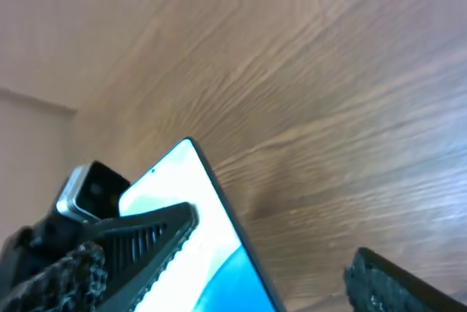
<question>In this image, is the phone at (216, 246) less than 2.4cm from the tips of the fingers?
Options: Yes | No</question>
<answer>No</answer>
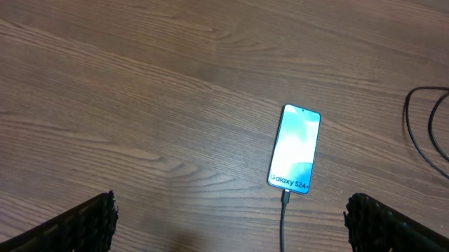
<question>In this image, is the slim blue-screen smartphone less than 60cm from the tips of the fingers?
Options: Yes | No</question>
<answer>Yes</answer>
